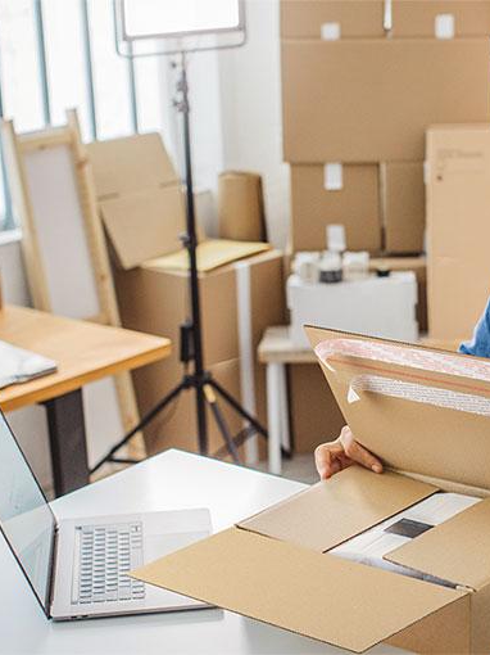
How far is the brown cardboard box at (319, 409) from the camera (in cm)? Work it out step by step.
Edges: (306, 363), (312, 453)
Actual span ≈ 30.9 cm
Span in the image = √((312 - 306)² + (453 - 363)²) = 90 px
Focal length ≈ 1240 px
Depth = focal length × actual span / span in the image = 1240 × 30.9 / 90 = 425.7 cm
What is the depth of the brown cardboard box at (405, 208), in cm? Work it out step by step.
Edges: (401, 161), (405, 255)
Actual span ≈ 31.5 cm
Span in the image = √((405 - 401)² + (255 - 161)²) = 94 px
Depth = focal length × actual span / span in the image = 1240 × 31.5 / 94 = 415.5 cm
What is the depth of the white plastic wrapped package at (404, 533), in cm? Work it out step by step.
Edges: (330, 550), (456, 586)
Actual span ≈ 18.1 cm
Span in the image = √((456 - 330)² + (586 - 550)²) = 131 px
Depth = focal length × actual span / span in the image = 1240 × 18.1 / 131 = 171.3 cm
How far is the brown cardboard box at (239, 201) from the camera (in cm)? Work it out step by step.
Edges: (241, 170), (242, 241)
Actual span ≈ 26.1 cm
Span in the image = √((242 - 241)² + (241 - 170)²) = 71 px
Depth = focal length × actual span / span in the image = 1240 × 26.1 / 71 = 455.8 cm
